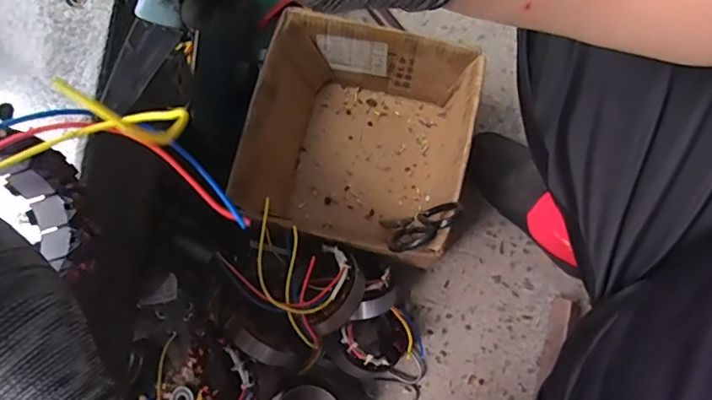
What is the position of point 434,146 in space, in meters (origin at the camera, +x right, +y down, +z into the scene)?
(0.125, -0.085, 0.838)

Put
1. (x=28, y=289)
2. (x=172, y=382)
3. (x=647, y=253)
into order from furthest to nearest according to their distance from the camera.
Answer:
(x=172, y=382)
(x=647, y=253)
(x=28, y=289)

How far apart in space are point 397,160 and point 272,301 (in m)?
0.35

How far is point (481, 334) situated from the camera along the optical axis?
781 millimetres

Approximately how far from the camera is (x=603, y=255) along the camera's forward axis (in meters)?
0.45

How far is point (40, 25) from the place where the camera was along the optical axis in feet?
1.31

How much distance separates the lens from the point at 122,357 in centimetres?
69.5

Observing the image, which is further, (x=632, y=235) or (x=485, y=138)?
(x=485, y=138)

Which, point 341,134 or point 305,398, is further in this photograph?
point 341,134

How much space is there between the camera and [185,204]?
71.7 centimetres

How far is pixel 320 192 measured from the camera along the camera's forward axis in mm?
815

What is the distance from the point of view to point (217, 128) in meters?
0.63

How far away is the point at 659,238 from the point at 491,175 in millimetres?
396

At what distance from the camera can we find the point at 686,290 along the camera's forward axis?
0.36 metres

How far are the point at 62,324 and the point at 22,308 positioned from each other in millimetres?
19

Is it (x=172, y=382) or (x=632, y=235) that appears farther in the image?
(x=172, y=382)

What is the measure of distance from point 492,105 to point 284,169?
0.36m

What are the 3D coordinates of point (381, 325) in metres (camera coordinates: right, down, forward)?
(0.037, 0.178, 0.751)

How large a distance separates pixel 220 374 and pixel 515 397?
414mm

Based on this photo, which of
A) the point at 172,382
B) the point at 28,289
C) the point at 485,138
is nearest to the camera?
the point at 28,289

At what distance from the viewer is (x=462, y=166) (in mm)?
685

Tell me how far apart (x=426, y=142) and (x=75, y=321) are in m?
0.66

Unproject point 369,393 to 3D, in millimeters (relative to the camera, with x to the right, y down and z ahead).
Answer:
(20, 278, 758)
